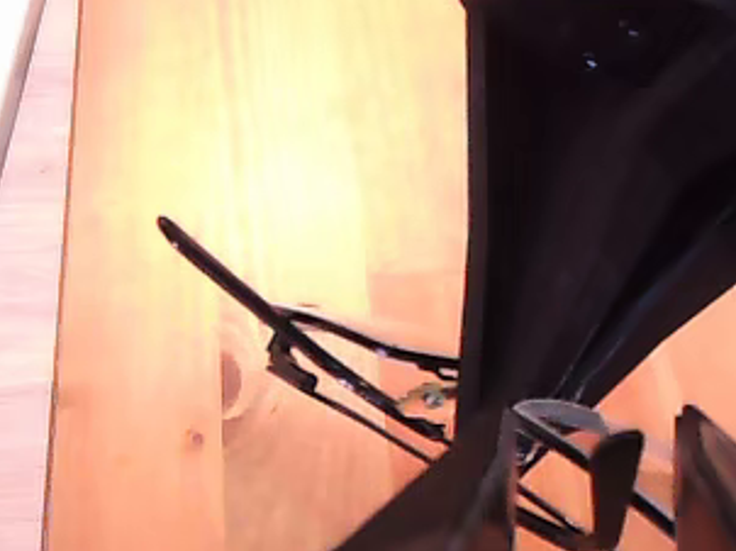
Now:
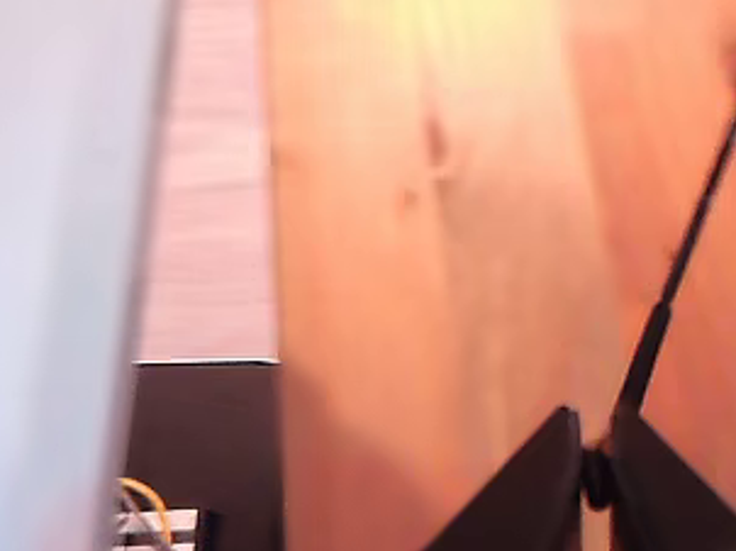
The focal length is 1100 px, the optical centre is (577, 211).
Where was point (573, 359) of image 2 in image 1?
out of view
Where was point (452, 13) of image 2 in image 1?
[258, 252]
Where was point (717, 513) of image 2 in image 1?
on the gripper
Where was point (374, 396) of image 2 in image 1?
out of view
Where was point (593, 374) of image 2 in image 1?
out of view
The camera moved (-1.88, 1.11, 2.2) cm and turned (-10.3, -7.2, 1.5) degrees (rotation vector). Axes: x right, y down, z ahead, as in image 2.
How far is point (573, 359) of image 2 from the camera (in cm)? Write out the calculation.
In image 1: out of view, so can't triangulate
Depth by eye: about 28.2 cm
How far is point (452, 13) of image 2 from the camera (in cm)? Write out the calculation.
In image 1: (258, 252)
Lens distortion: small
Corrected for the turn = (258, 252) rotated by (10.3, 7.2, -1.5) degrees = (400, 61)
Disparity in x = 400 - 452 = -52 px
Pixels from centre = 400 - 577 = -177 px
Depth = (focal length * move right - pixels from centre * move ahead) / disparity = (1100 * (-1.88) - (-177) * 2.2) / (-52) = (-2068 - (-389.4)) / (-52) = -1678.6 / (-52) = 32.3 cm
